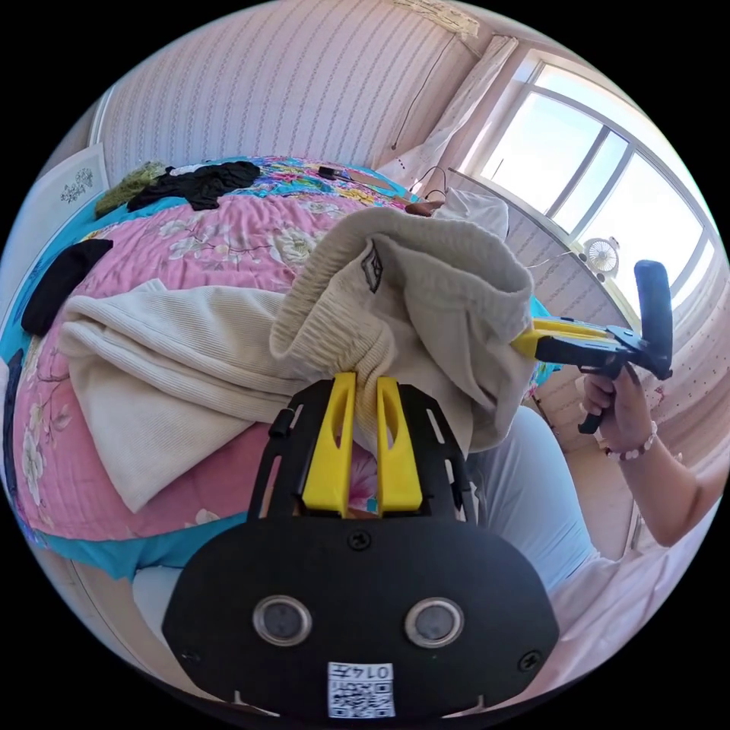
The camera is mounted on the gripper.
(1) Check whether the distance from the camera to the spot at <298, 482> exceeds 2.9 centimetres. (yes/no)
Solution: Yes
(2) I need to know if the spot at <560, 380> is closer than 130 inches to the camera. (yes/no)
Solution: Yes
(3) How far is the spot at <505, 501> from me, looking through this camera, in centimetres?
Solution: 35.4 centimetres
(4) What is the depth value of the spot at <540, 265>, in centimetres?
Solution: 132.3 centimetres
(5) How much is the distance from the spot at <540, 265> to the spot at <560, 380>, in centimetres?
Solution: 100.5 centimetres
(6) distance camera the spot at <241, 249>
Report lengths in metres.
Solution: 0.458 metres
